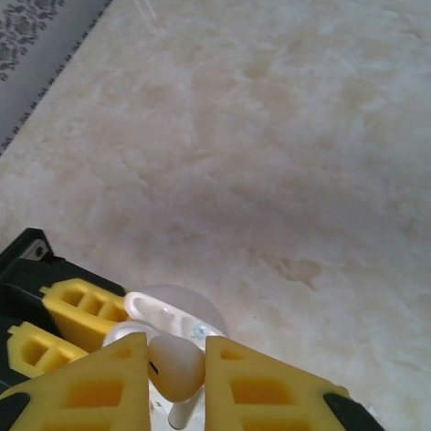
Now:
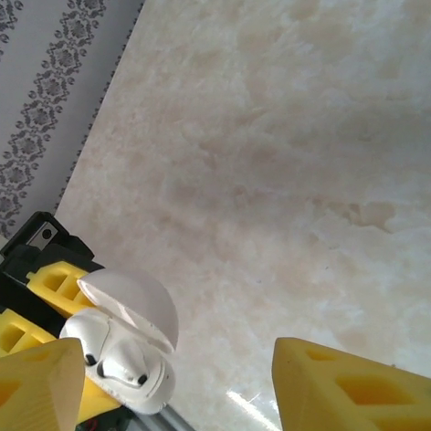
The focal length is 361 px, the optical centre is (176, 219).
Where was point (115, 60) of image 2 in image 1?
[56, 68]
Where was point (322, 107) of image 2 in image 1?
[265, 162]
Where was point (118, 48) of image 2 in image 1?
[62, 57]
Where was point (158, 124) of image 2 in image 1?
[97, 144]
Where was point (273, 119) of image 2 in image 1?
[217, 164]
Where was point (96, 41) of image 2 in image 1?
[40, 43]
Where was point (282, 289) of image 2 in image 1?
hidden
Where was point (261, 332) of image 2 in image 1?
hidden
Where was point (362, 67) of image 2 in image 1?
[303, 134]
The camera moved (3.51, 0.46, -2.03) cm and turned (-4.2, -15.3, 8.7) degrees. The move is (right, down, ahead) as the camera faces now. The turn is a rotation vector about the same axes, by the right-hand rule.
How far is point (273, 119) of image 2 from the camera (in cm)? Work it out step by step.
Match in image 1: (217, 164)
Lens distortion: small
With the camera's turn undone = (217, 164) rotated by (4.2, 15.3, -8.7) degrees = (309, 118)
Shift in x = 309 - 273 = 36 px
Pixels from centre = 309 - 176 = 133 px
Depth = (focal length * move right - pixels from centre * move ahead) / shift = (361 * 3.51 - 133 * (-2.03)) / 36 = (1267.11 - (-269.99)) / 36 = 1537.1 / 36 = 42.7 cm
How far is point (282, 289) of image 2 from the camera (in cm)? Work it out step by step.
Match in image 1: hidden, so can't triangulate
Depth ~ 36.6 cm
